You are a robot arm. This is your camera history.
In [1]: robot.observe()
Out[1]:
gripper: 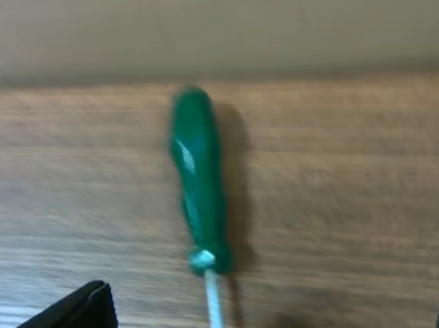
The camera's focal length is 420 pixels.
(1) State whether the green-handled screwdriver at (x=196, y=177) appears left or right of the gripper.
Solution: Left.
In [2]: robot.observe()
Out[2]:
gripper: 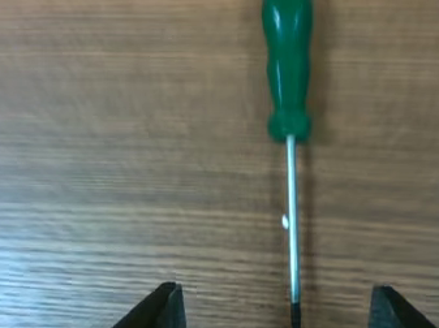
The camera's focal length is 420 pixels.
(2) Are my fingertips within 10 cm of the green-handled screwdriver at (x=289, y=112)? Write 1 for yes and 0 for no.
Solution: 1
